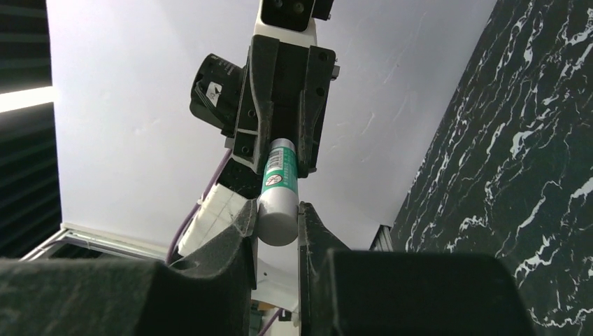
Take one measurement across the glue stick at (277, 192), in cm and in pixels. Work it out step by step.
Actual size ≈ 1.7 cm
Edge pixels: (262, 192), (297, 192)
Apparent size = 297 - 262 = 35 px
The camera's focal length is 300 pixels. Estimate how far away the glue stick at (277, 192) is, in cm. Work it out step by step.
Distance = focal length * actual size / apparent size = 300 * 1.7 / 35 = 14.6 cm
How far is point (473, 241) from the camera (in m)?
0.464
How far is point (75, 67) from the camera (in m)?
0.743
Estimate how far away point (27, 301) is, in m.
0.030
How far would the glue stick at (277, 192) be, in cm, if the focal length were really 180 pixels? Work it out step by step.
Distance = focal length * actual size / apparent size = 180 * 1.7 / 35 = 8.7 cm
